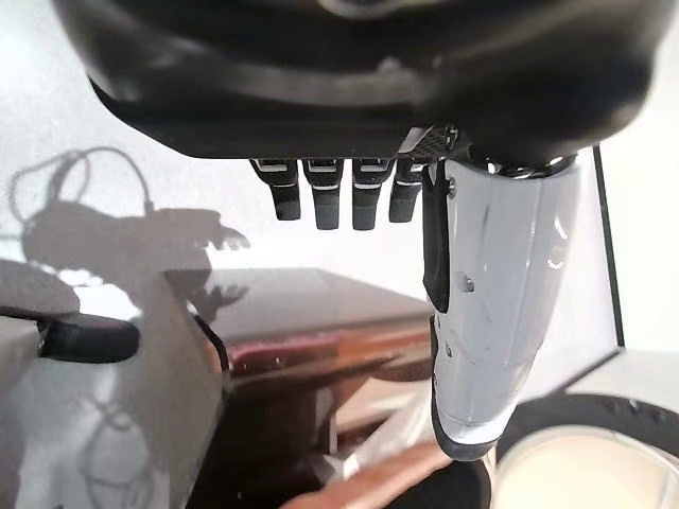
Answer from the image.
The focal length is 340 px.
Prompt: How far away does the surface at [163, 380] sit from the point where this was shot?
[A] 57 cm [B] 87 cm
Response: [A] 57 cm

Prompt: The surface at [613, 246] is how far from the camera?
[A] 156 cm [B] 16 cm [C] 34 cm [D] 72 cm
Response: [A] 156 cm

Prompt: Quick one: the surface at [69, 160] or the surface at [228, 194], which is farther out from the camera?
[A] the surface at [228, 194] [B] the surface at [69, 160]
Response: [A] the surface at [228, 194]

Prompt: Is the surface at [158, 392] less than 40 cm from the camera?
[A] No [B] Yes
Response: [A] No

